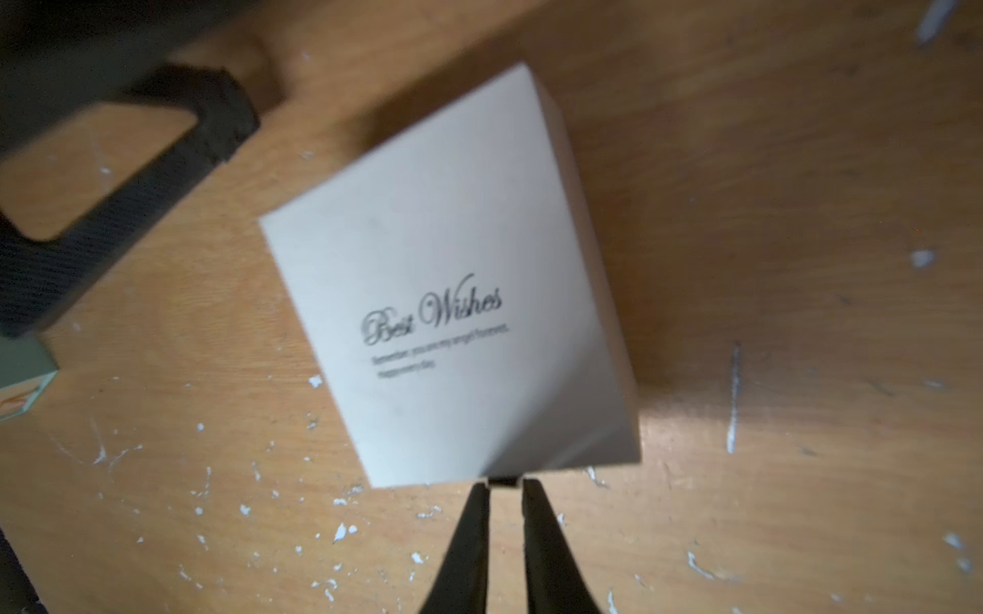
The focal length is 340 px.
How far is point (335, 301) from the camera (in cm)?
8.9
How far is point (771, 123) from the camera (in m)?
0.079
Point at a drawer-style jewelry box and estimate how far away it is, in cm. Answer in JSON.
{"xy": [452, 276], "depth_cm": 7.8}
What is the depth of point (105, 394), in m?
0.221
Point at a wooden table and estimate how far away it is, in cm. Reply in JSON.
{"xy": [797, 265], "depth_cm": 8.4}
